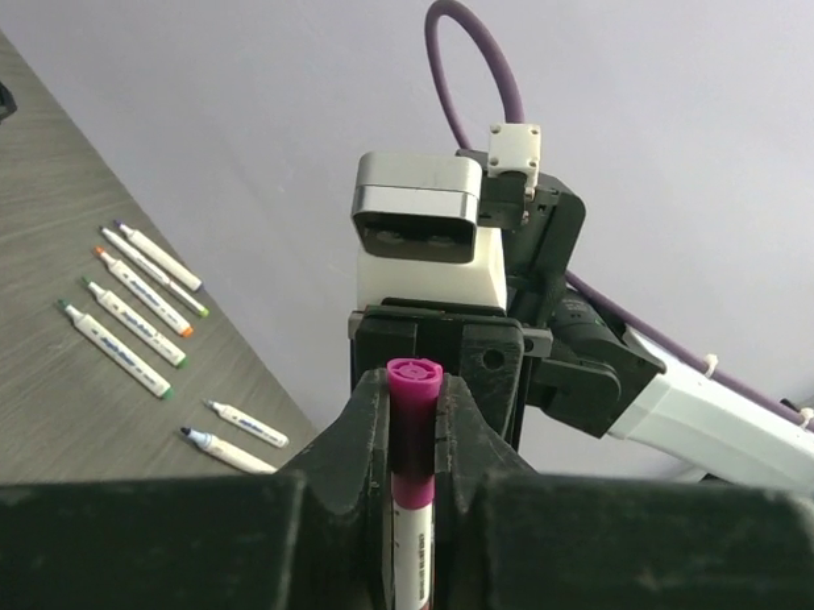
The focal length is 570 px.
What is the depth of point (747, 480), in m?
0.38
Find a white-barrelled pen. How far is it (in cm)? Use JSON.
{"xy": [236, 415], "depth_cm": 54.2}
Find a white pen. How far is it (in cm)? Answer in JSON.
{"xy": [88, 326], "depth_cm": 43.2}
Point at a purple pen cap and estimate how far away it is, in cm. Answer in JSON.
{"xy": [414, 374], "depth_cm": 12.2}
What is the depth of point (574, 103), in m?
0.60
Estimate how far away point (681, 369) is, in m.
0.34
